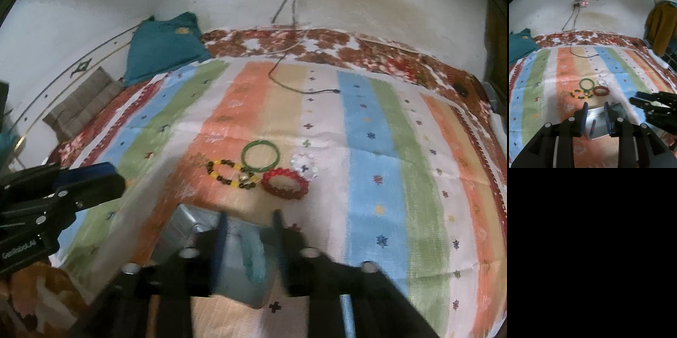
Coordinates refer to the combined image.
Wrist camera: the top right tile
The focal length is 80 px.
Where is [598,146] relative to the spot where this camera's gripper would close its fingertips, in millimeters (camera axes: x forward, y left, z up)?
(73, -12, -169)

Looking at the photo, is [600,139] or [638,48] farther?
[638,48]

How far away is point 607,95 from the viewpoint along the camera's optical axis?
35.8 cm

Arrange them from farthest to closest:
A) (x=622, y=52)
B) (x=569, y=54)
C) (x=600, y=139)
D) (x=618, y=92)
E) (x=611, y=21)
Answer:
(x=611, y=21)
(x=622, y=52)
(x=569, y=54)
(x=618, y=92)
(x=600, y=139)

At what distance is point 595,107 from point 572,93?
0.110 m

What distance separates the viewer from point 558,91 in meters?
0.325

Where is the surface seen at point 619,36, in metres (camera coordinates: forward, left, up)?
(0.961, -0.388, 0.706)

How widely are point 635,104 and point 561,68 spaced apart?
0.410 meters

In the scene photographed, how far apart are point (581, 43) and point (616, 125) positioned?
779mm

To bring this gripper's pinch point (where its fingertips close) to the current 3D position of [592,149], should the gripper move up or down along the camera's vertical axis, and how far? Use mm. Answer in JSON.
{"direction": "down", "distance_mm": 174}

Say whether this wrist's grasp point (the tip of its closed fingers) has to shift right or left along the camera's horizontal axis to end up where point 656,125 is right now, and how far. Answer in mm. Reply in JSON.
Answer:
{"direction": "right", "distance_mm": 90}

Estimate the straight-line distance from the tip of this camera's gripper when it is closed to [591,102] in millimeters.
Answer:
196

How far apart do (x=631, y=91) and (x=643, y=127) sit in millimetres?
370

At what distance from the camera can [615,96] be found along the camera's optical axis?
35.9cm

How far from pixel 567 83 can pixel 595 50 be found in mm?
423

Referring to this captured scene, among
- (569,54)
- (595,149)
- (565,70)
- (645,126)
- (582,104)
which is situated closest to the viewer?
(645,126)

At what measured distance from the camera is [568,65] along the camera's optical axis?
45.9cm

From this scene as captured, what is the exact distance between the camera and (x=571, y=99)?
0.314 metres

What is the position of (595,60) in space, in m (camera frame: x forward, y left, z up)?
(0.528, -0.015, 0.158)

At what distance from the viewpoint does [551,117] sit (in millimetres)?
244

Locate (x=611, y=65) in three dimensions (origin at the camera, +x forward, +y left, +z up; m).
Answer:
(0.517, -0.128, 0.123)

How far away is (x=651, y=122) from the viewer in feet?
0.284

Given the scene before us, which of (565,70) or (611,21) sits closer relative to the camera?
(565,70)

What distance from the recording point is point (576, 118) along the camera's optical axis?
0.268 ft

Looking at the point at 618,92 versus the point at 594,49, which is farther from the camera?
the point at 594,49

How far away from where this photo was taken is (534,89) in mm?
306

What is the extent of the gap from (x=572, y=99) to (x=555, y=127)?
25.3 centimetres
